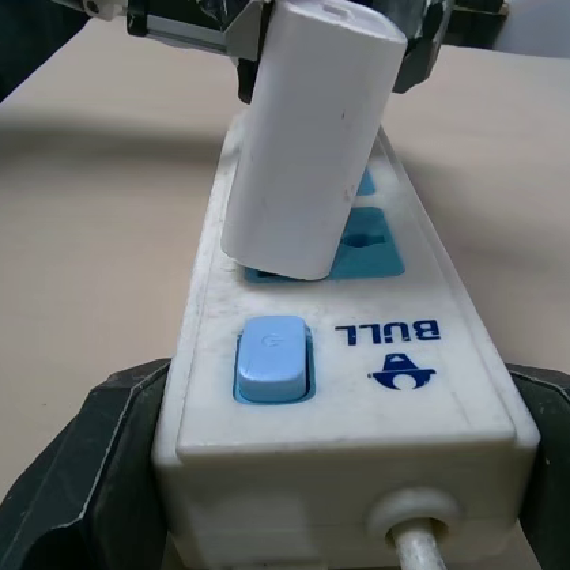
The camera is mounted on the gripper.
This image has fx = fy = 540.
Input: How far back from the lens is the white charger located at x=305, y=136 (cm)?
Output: Looks like 8.9 centimeters.
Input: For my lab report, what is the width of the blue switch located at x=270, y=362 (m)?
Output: Something like 0.011 meters.
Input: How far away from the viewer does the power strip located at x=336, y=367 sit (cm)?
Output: I'd say 8.5 centimeters.
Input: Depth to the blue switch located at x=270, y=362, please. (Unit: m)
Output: I'd say 0.081 meters.
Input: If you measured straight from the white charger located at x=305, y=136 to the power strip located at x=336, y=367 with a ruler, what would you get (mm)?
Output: It comes to 39 millimeters.
